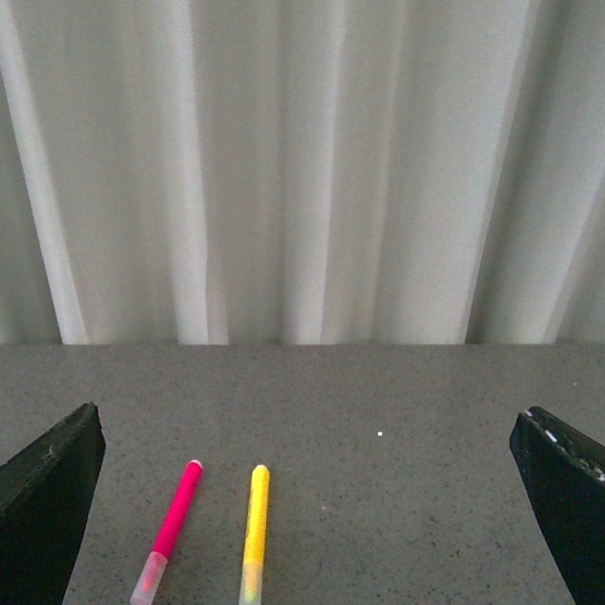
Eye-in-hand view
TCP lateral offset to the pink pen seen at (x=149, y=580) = Left: 8.6 centimetres
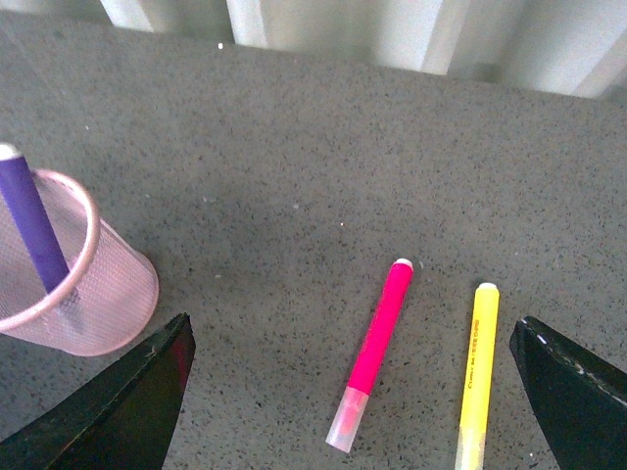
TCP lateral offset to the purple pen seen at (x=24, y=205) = Left: 15.8 centimetres
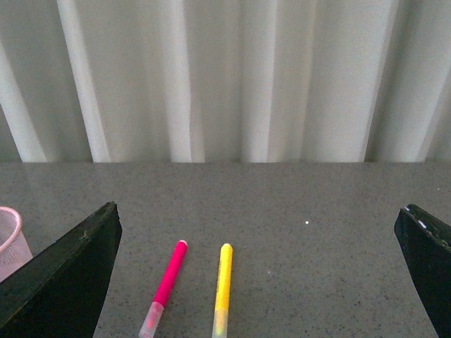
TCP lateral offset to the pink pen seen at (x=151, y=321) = Left: 8.7 centimetres
